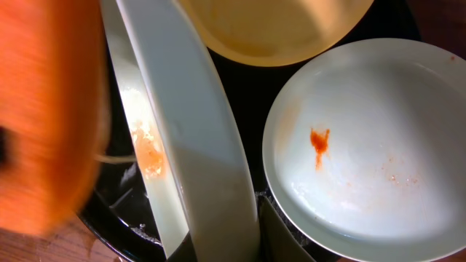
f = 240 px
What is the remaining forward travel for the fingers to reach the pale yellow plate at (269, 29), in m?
Approx. 0.167 m.
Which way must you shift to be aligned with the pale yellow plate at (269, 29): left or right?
Right.
